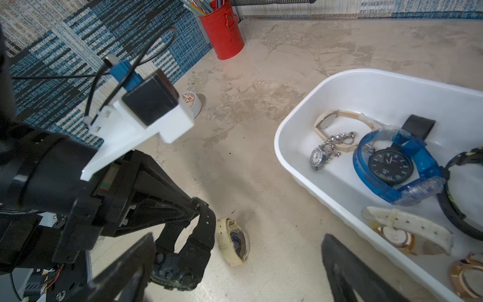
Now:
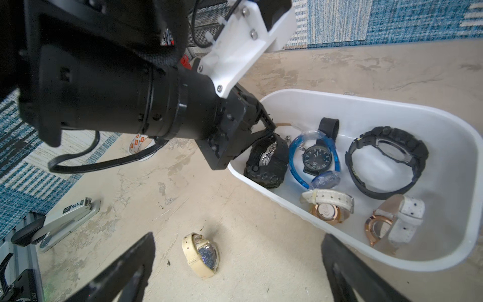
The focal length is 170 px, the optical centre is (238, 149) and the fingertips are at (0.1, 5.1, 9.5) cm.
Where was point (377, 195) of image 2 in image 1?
[480, 234]
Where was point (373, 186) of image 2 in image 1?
[475, 222]
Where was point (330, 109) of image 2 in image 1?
[428, 104]
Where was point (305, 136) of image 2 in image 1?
[377, 135]
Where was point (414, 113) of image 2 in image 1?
out of view
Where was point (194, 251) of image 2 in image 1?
[227, 238]
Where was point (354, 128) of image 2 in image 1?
[455, 135]
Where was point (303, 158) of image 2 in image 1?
[369, 161]
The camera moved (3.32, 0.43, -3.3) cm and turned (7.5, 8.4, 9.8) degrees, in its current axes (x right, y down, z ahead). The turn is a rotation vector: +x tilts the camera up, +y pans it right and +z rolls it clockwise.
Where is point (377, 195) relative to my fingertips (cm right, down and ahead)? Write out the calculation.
Match in image 1: (480, 234)
Lens distortion: small
Corrected for the turn = (480, 234) rotated by (-7.5, -8.4, -9.8) degrees = (438, 209)
Disparity in x = 438 - 377 = 61 px
Pixels from centre = 438 - 238 = 200 px
Depth = (focal length * move right - pixels from centre * move ahead) / disparity = (170 * 3.32 - 200 * (-3.3)) / 61 = (564.4 - (-660)) / 61 = 1224.4 / 61 = 20.1 cm
Right of the camera: about 16.5 cm
Down from the camera: about 5.0 cm
Offset = (right, down, depth) - fingertips = (16.5, 5.0, 20.1) - (0.1, 5.1, 9.5) = (16.4, -0.1, 10.6) cm
Between the fingers? no
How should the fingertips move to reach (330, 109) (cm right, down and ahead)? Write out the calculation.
Match in image 1: (428, 104)
Lens distortion: small
Corrected for the turn = (428, 104) rotated by (-7.5, -8.4, -9.8) degrees = (368, 107)
Disparity in x = 368 - 330 = 38 px
Pixels from centre = 368 - 238 = 130 px
Depth = (focal length * move right - pixels from centre * move ahead) / disparity = (170 * 3.32 - 130 * (-3.3)) / 38 = (564.4 - (-429)) / 38 = 993.4 / 38 = 26.1 cm
Right of the camera: about 14.2 cm
Down from the camera: about -5.8 cm
Offset = (right, down, depth) - fingertips = (14.2, -5.8, 26.1) - (0.1, 5.1, 9.5) = (14.1, -10.9, 16.6) cm
Between the fingers? no
